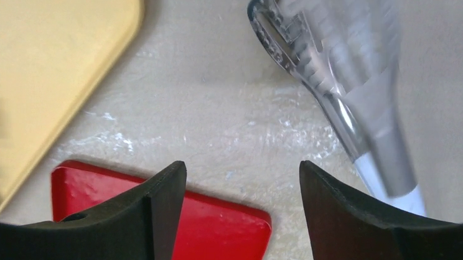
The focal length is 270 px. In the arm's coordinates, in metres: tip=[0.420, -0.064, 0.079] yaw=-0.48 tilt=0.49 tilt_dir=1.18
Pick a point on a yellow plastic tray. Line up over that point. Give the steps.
Yellow plastic tray: at (56, 30)
Where the gripper would land: (247, 123)
Error right in the image ≈ -0.132 m
Error up in the image ≈ 0.069 m
Image right, in the arm's axes = (cos(yaw), sin(yaw)) = (cos(-0.48), sin(-0.48)) = (0.887, -0.462)
Image up, in the arm's axes = (-sin(yaw), cos(yaw)) = (0.462, 0.887)
Move = error right × image right + error up × image up = -0.132 × (0.887, -0.462) + 0.069 × (0.462, 0.887) = (-0.085, 0.122) m
Target = tip + move = (0.420, -0.064) + (-0.085, 0.122) = (0.335, 0.058) m
Distance to move = √((-0.085)² + 0.122²) = 0.149 m
Lined up already (within 0.02 m)? 0.149 ≥ 0.02, so no
